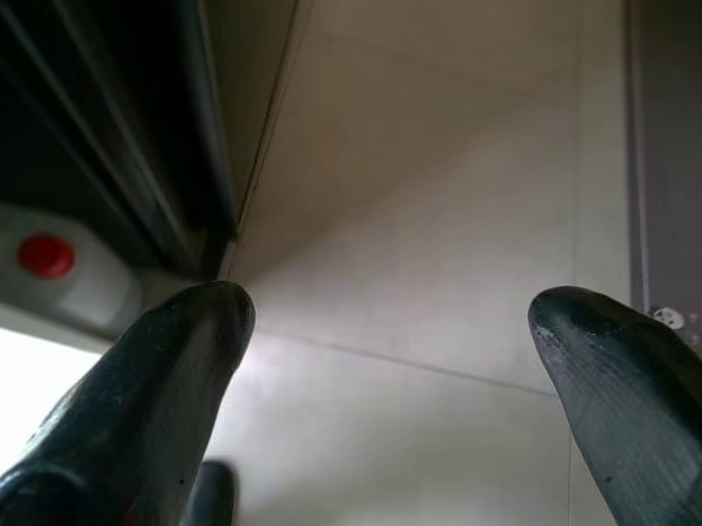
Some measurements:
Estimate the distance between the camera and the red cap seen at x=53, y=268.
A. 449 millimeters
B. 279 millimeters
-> A
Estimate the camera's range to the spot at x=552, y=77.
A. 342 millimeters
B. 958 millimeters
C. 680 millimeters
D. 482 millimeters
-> B
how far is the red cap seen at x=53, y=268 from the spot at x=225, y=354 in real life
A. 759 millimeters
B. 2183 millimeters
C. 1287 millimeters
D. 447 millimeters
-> D
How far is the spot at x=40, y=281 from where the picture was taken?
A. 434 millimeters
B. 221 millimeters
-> A
